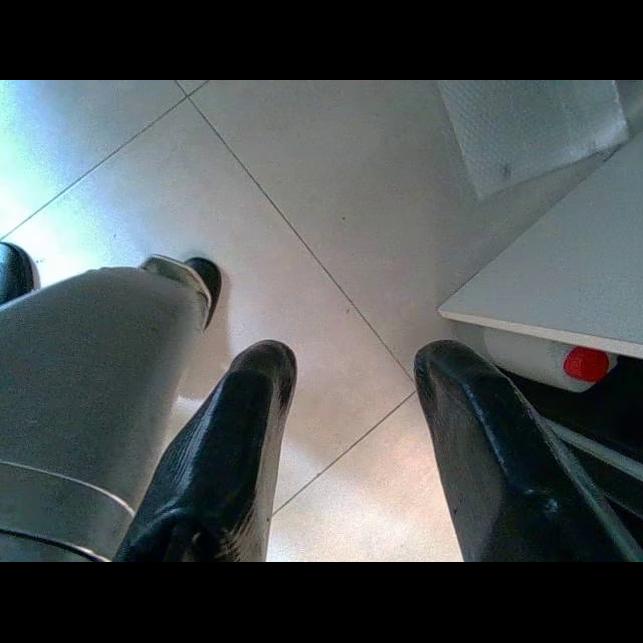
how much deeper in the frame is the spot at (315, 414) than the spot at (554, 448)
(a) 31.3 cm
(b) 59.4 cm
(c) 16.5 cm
(b) 59.4 cm
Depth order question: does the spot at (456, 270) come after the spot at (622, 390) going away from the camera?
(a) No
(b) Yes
(b) Yes
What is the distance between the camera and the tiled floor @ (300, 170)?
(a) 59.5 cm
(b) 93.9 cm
(a) 59.5 cm
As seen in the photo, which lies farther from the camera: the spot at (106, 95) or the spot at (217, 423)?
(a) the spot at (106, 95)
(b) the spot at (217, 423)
(a) the spot at (106, 95)
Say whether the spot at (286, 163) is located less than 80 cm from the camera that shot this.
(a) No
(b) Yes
(b) Yes
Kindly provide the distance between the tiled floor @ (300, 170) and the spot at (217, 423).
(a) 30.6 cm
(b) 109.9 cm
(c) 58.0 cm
(c) 58.0 cm
